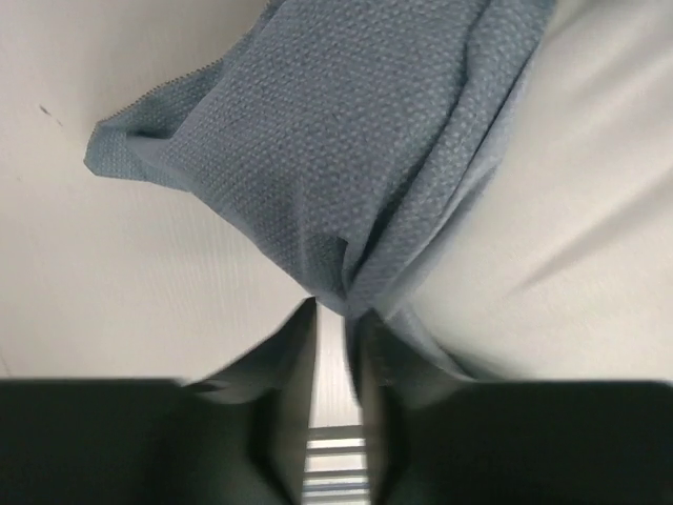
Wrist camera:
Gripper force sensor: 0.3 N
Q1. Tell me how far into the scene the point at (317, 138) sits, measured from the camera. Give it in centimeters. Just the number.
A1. 17

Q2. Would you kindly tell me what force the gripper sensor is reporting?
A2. The gripper force sensor is reporting 0.3 N.

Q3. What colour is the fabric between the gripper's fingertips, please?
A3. The fabric is a greyish blue.

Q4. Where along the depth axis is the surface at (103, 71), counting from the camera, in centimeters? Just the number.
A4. 24

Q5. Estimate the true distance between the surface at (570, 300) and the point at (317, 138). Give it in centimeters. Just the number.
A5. 25

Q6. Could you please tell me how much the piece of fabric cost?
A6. I'm sorry, but I can't tell the fabric's price from a photo.

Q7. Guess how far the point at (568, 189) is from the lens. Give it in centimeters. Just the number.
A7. 28

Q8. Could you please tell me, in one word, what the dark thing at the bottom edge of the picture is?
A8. Gripper

